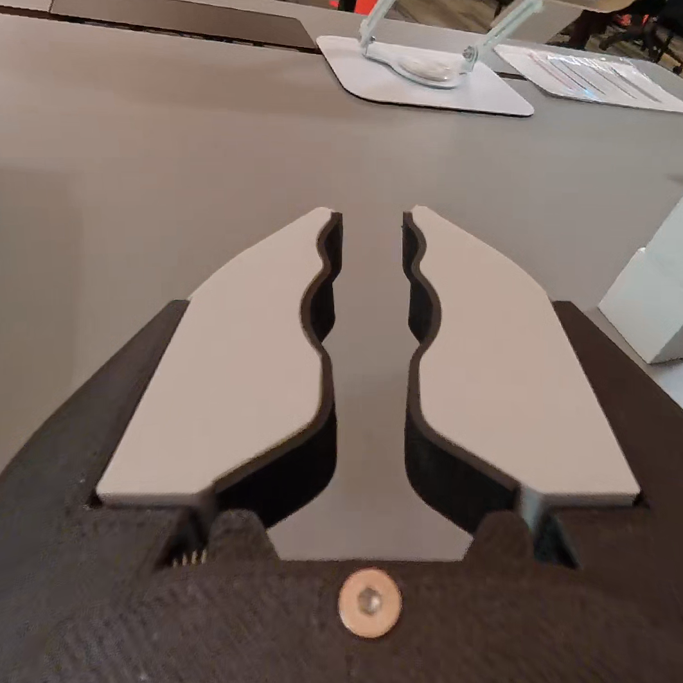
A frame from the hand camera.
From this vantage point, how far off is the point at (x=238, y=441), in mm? 74 millimetres.
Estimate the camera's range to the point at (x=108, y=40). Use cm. 43.5 centimetres.
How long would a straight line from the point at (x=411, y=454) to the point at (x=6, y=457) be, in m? 0.173 metres.
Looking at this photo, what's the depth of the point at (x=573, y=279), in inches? 13.3 inches.
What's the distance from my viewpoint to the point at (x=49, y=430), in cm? 7.7 centimetres.
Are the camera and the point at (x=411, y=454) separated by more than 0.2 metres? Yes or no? No.
